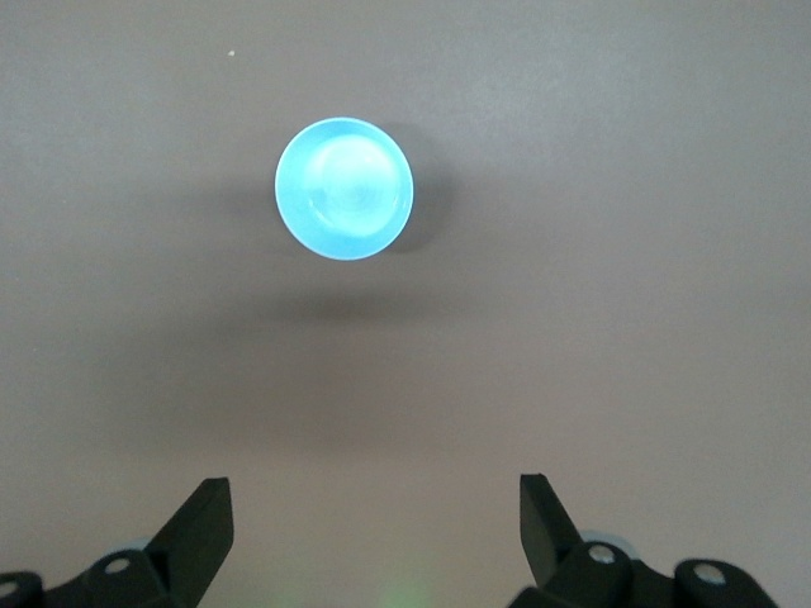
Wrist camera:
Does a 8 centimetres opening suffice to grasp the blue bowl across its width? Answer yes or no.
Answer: No
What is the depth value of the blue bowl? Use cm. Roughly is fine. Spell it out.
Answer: Forty-six centimetres
